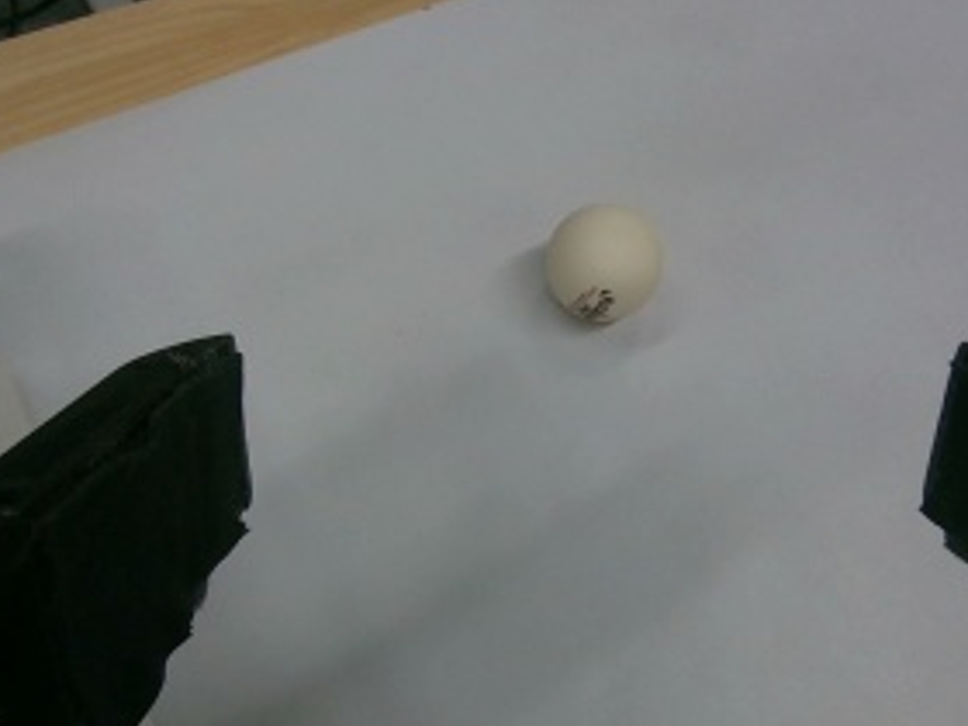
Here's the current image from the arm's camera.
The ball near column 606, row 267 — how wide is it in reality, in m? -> roughly 0.039 meters
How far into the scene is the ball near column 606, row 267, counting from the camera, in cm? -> 24.5 centimeters, roughly.
